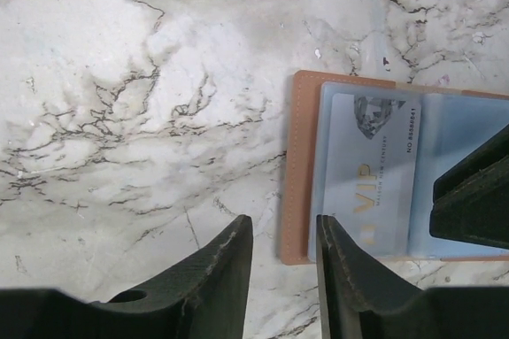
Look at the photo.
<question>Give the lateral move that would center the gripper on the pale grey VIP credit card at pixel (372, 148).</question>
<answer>4.5cm to the right.</answer>
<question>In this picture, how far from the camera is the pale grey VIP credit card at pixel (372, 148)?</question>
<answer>Approx. 21.0cm.</answer>
